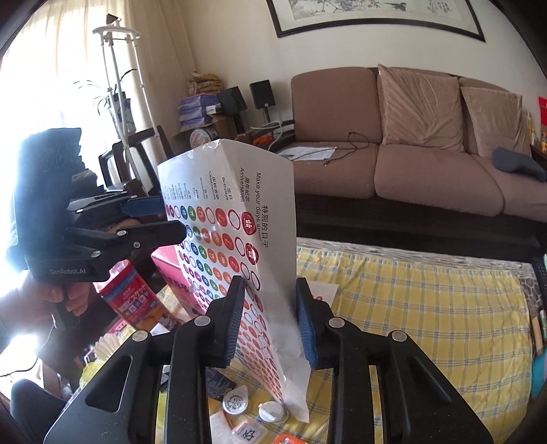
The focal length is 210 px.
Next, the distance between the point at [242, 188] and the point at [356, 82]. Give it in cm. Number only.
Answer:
141.1
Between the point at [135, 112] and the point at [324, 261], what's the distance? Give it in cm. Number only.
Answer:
169.8
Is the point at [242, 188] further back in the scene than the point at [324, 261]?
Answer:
No
